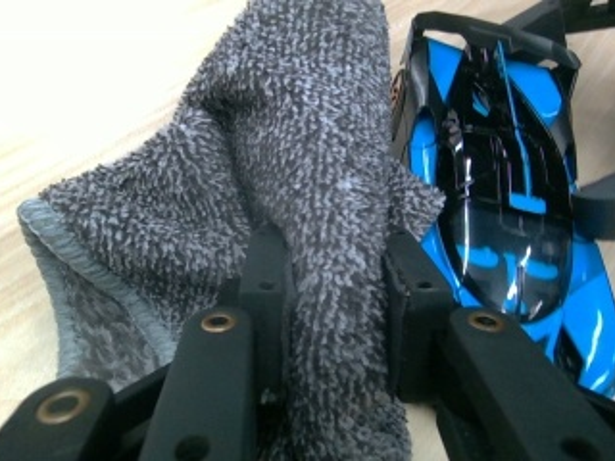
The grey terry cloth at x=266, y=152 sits 3.7 in from the camera.
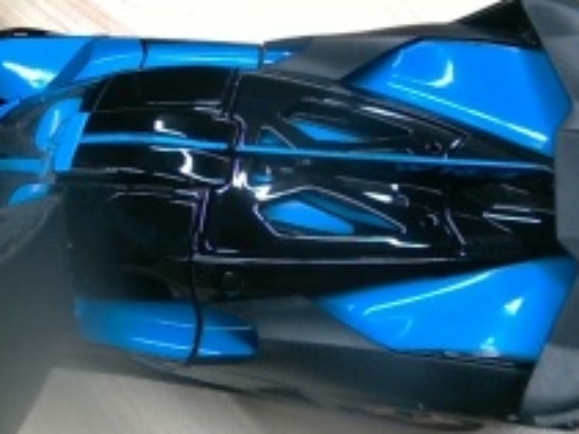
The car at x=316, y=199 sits 3.5 in from the camera.
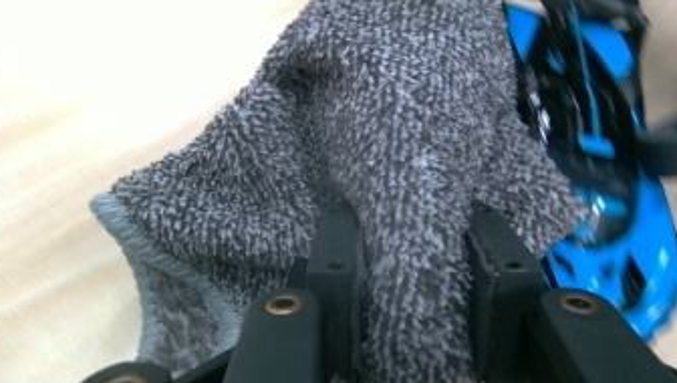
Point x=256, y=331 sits 2.5 in from the camera.
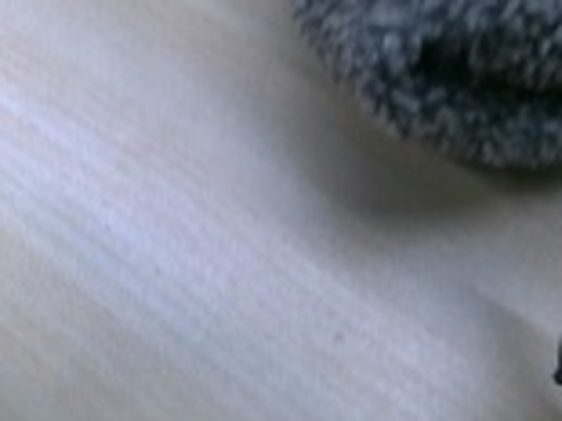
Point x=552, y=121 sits 4.6 in from the camera.
